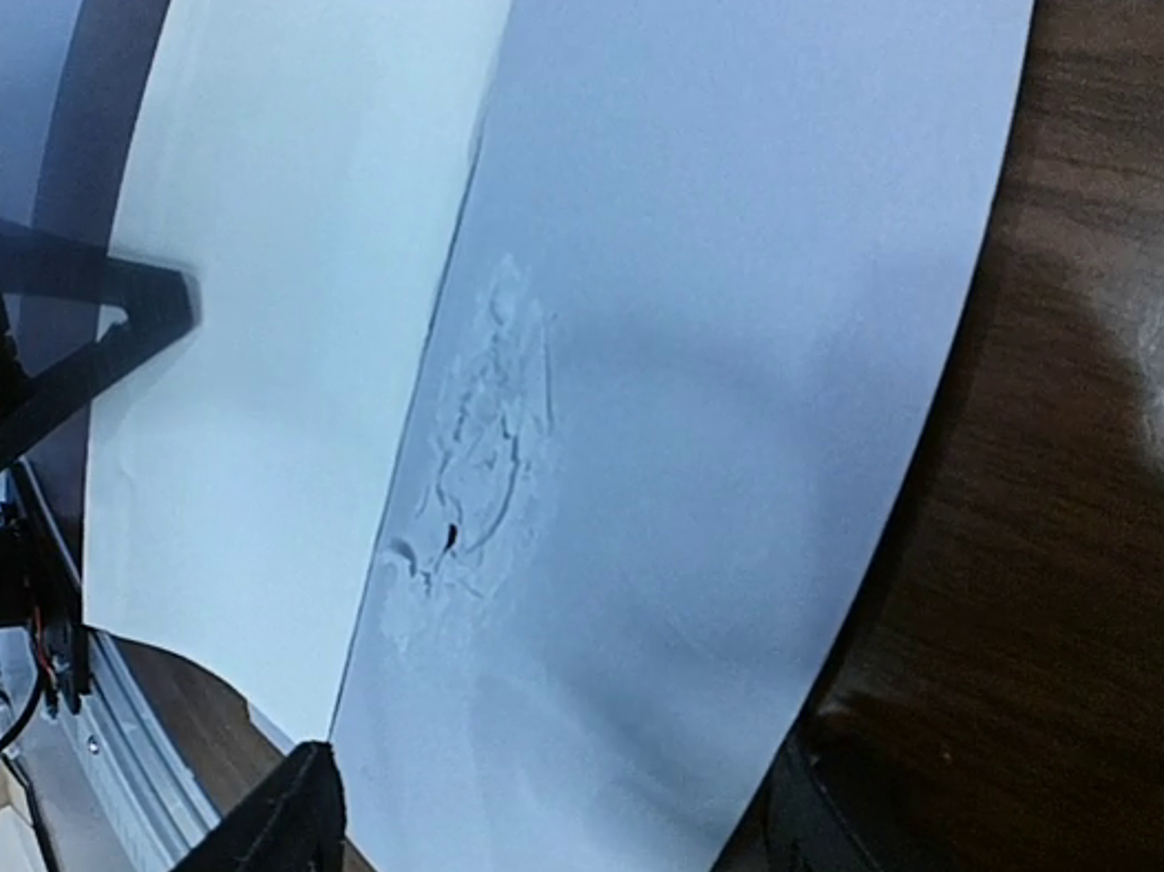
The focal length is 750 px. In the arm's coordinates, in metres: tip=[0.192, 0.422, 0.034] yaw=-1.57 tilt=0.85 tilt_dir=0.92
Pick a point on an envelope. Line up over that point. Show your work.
Envelope: at (760, 62)
Spot straight below the gripper: (644, 742)
Gap right in the picture ≈ 0.024 m
Gap up in the picture ≈ 0.101 m
Picture right, in the arm's axes = (cos(yaw), sin(yaw)) = (cos(-1.57), sin(-1.57)) = (0.001, -1.000)
Picture up, in the arm's axes = (-sin(yaw), cos(yaw)) = (1.000, 0.001)
Move = gap right × picture right + gap up × picture up = 0.024 × (0.001, -1.000) + 0.101 × (1.000, 0.001) = (0.101, -0.024) m
Target = tip + move = (0.192, 0.422) + (0.101, -0.024) = (0.293, 0.398) m
Distance to move = √(0.101² + (-0.024)²) = 0.104 m
Lined up to begin with (within 0.02 m)? 0.104 ≥ 0.02, so no
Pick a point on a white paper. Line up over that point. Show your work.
White paper: at (303, 144)
Spot straight below the gripper: (644, 742)
Gap right in the picture ≈ -0.076 m
Gap up in the picture ≈ 0.113 m
Picture right, in the arm's axes = (cos(yaw), sin(yaw)) = (cos(-1.57), sin(-1.57)) = (0.001, -1.000)
Picture up, in the arm's axes = (-sin(yaw), cos(yaw)) = (1.000, 0.001)
Move = gap right × picture right + gap up × picture up = -0.076 × (0.001, -1.000) + 0.113 × (1.000, 0.001) = (0.113, 0.076) m
Target = tip + move = (0.192, 0.422) + (0.113, 0.076) = (0.305, 0.498) m
Distance to move = √(0.113² + 0.076²) = 0.136 m
Lined up to begin with (within 0.02 m)? 0.136 ≥ 0.02, so no
